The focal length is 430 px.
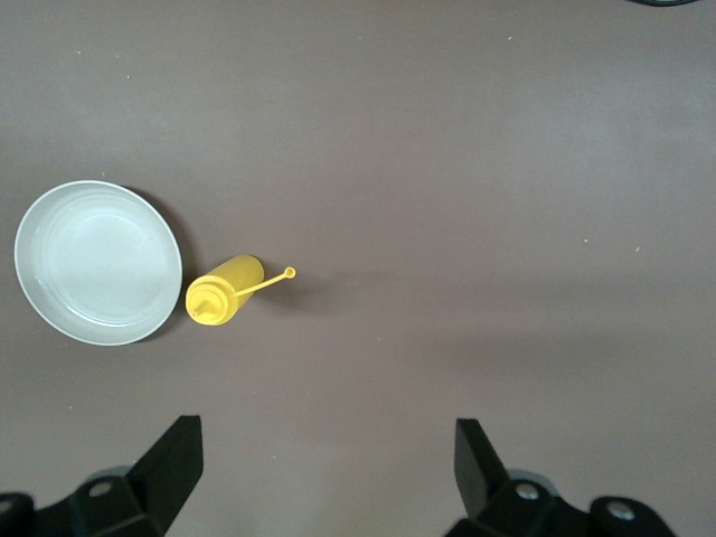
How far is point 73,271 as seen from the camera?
0.53 metres

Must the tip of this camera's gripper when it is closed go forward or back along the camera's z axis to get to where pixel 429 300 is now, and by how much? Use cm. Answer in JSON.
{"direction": "forward", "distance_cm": 37.2}

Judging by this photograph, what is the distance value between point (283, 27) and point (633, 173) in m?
0.44

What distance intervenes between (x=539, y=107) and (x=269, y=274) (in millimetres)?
373

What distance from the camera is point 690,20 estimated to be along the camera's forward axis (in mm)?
476

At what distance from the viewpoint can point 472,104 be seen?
0.49 meters

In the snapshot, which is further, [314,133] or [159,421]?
[159,421]

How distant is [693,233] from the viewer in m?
0.52

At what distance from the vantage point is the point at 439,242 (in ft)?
1.72

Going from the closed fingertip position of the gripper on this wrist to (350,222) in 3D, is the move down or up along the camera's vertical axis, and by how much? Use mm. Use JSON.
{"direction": "up", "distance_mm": 118}

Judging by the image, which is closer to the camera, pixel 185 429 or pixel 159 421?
pixel 185 429

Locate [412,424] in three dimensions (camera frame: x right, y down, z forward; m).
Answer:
(0.068, 0.203, 0.569)

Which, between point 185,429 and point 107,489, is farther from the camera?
point 185,429

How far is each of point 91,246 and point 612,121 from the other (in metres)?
0.64

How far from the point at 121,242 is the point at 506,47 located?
504mm

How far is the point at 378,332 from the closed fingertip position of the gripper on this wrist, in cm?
38.2

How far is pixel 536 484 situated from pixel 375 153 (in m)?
0.44

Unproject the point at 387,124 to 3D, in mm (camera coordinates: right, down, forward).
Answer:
(31, -168, 498)

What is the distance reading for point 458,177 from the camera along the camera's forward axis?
1.669 ft

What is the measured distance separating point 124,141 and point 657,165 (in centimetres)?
62.6

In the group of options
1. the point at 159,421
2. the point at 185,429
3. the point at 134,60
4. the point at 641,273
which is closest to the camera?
the point at 185,429

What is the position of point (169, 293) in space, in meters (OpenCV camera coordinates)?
(-0.230, 0.028, 0.519)

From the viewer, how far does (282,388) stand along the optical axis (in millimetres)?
561

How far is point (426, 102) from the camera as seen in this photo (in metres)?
0.49

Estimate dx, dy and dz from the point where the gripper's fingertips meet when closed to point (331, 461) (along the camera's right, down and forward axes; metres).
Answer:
(-0.029, 0.198, 0.417)

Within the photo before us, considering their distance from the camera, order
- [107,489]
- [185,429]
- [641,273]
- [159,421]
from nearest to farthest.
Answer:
[107,489] < [185,429] < [641,273] < [159,421]

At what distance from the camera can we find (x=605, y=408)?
564 millimetres
